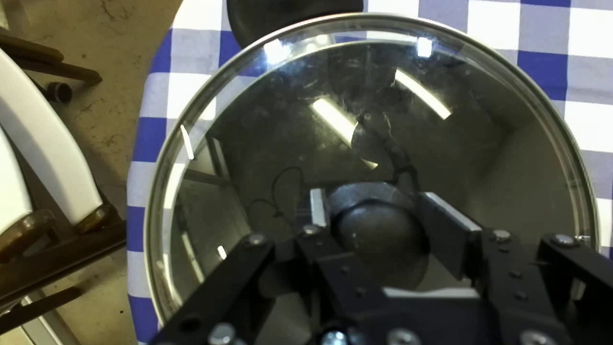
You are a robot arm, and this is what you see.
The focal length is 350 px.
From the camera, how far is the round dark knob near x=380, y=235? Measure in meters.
Depth: 0.146 m.

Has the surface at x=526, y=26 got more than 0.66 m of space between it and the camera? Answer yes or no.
No

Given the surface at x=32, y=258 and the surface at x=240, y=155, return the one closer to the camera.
The surface at x=240, y=155 is in front.

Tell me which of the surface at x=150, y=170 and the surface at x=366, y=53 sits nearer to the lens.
I'd say the surface at x=366, y=53.

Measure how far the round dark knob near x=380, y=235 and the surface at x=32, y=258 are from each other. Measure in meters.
0.564 m

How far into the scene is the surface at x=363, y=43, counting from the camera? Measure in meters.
About 0.211 m from the camera.

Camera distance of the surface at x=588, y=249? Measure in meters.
The surface at x=588, y=249 sits about 0.118 m away.

